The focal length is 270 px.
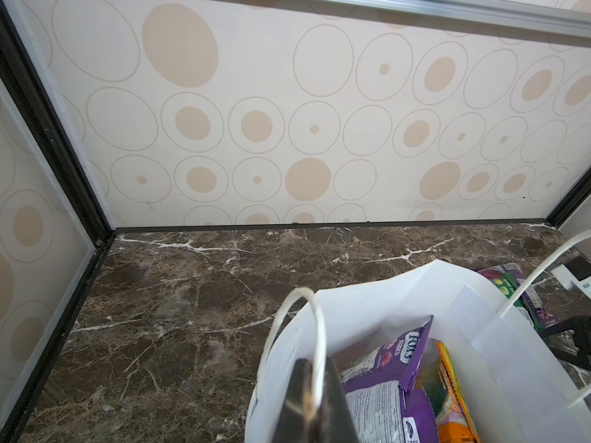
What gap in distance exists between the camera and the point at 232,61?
44.0 centimetres

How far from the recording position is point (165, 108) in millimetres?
475

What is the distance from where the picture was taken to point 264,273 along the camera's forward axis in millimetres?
533

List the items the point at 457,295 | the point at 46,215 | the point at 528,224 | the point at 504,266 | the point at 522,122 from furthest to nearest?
the point at 528,224 → the point at 522,122 → the point at 504,266 → the point at 46,215 → the point at 457,295

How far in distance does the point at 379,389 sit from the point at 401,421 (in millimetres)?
29

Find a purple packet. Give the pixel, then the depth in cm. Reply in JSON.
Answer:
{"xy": [390, 374], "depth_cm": 24.5}

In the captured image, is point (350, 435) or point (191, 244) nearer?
point (350, 435)

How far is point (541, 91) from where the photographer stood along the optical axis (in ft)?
1.708

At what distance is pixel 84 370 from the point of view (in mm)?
397

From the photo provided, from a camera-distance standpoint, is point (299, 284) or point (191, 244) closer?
point (299, 284)

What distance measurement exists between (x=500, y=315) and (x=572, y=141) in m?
0.691

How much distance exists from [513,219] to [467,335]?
2.255 ft

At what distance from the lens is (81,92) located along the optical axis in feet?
1.464

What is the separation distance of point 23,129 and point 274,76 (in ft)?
1.276

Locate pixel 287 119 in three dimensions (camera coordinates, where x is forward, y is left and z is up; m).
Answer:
(0.511, 0.013, 0.181)

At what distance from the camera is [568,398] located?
164 millimetres

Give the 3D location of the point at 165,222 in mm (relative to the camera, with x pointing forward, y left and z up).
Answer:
(625, 287, -2)

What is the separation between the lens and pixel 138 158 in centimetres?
52.7
